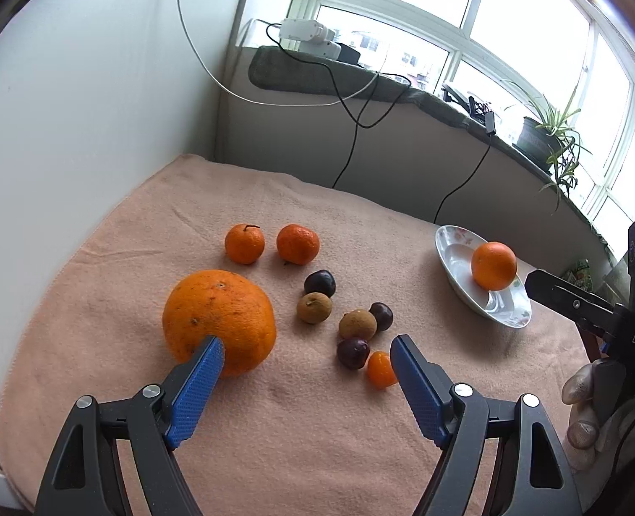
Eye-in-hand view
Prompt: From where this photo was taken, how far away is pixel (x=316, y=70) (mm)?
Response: 367

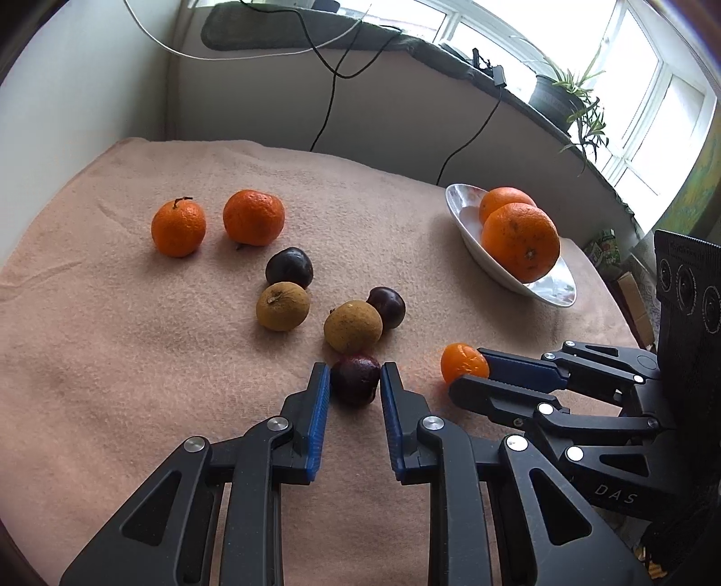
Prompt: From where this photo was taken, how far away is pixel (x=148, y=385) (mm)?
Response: 95

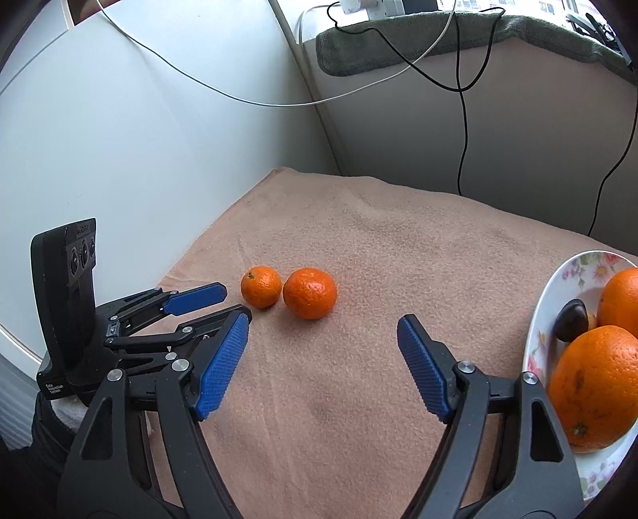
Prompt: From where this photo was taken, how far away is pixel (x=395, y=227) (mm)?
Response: 219

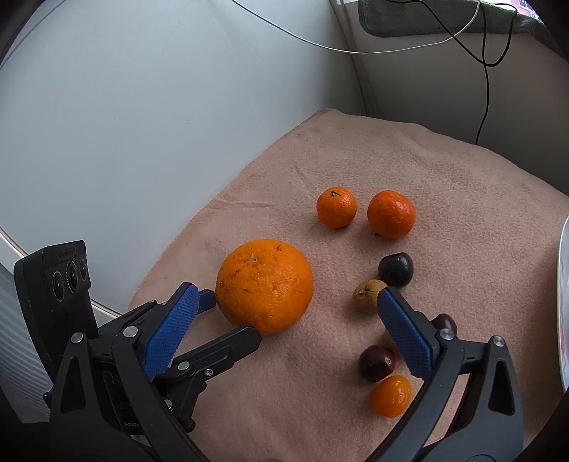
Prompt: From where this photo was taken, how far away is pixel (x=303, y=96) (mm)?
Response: 316

